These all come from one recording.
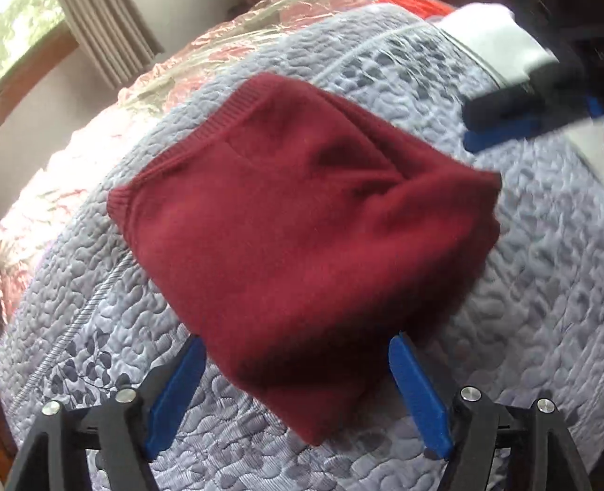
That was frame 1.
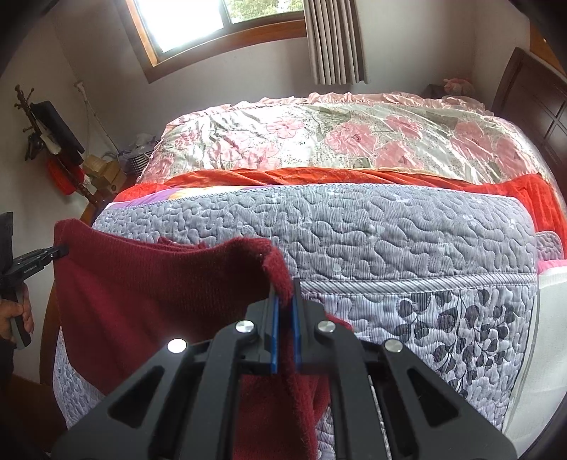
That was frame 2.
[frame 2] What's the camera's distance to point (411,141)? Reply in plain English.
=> Looking through the camera, point (411,141) is about 0.661 m away.
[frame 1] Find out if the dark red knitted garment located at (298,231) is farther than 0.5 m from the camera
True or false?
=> False.
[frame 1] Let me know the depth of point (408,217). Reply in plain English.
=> Point (408,217) is at a depth of 0.188 m.
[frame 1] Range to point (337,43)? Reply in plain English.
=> From where the picture was taken, point (337,43) is about 0.331 m away.
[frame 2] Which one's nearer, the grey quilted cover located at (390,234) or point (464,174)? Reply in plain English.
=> The grey quilted cover located at (390,234) and point (464,174) differ in depth, and the closer of them is the grey quilted cover located at (390,234).
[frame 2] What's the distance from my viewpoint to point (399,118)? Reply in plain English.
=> The z-distance from the camera to point (399,118) is 0.732 m.
